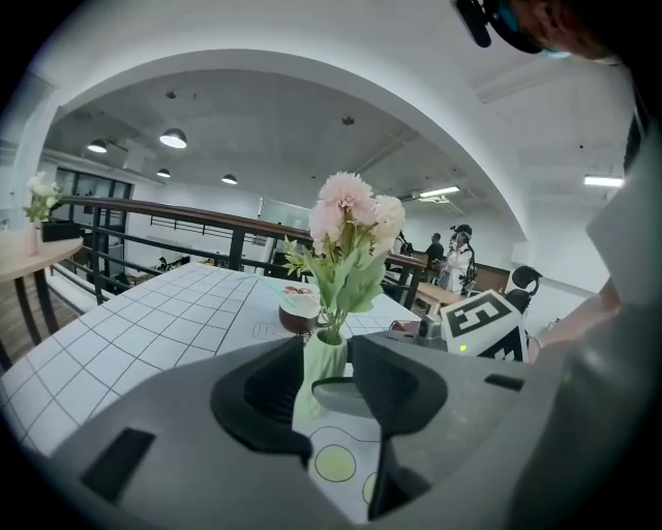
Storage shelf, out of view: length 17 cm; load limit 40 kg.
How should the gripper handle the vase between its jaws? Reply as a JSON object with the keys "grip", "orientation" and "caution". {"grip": "gentle but secure, around the body of the vase", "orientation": "keep it upright", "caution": "move slowly and avoid crushing the vase or knocking the flowers"}
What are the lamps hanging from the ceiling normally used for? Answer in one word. Lighting
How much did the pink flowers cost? The photo doesn't show what the flowers cost, so I can't tell.
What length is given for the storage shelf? 17 cm
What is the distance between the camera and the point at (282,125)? 2.71 m.
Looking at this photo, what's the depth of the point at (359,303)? 0.16 m.
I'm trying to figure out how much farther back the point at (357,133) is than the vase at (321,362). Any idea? The point at (357,133) sits 2.57 m further back.
